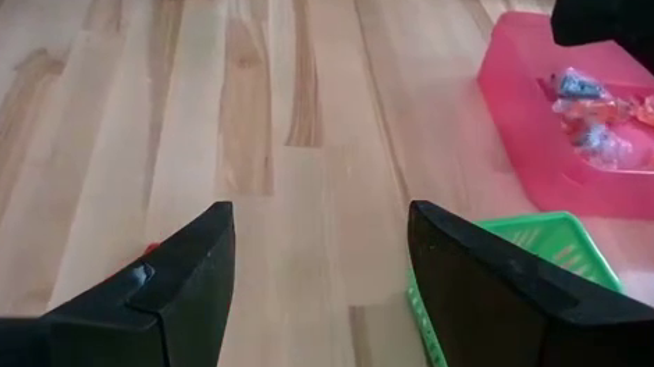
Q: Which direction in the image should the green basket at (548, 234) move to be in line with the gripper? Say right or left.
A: left
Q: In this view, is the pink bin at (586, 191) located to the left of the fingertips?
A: no
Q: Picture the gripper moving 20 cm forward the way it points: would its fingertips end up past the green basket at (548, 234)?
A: yes
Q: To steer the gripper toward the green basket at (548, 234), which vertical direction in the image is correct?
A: down
